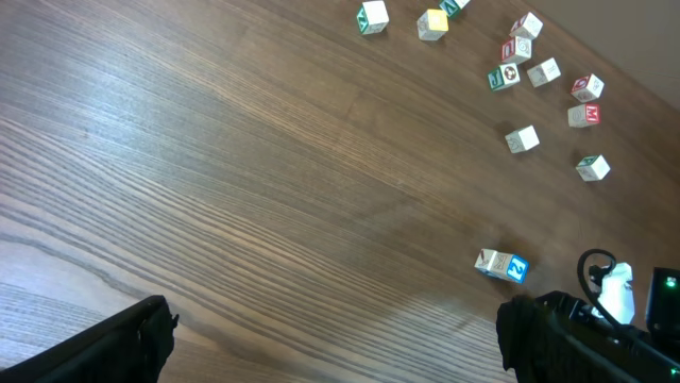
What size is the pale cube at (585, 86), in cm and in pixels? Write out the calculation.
Actual size: about 4.5 cm
Edge pixels: (578, 79), (598, 98)
Size in pixels = sqrt((598 - 578)^2 + (98 - 79)^2) = 28 px
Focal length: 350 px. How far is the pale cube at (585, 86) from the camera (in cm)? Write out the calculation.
Distance = focal length * actual size / size in pixels = 350 * 4.5 / 28 = 56.2 cm
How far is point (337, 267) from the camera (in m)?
0.44
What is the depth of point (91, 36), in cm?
38.3
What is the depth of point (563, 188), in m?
0.56
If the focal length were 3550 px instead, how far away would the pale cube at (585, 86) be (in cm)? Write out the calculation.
Distance = focal length * actual size / size in pixels = 3550 * 4.5 / 28 = 570.5 cm
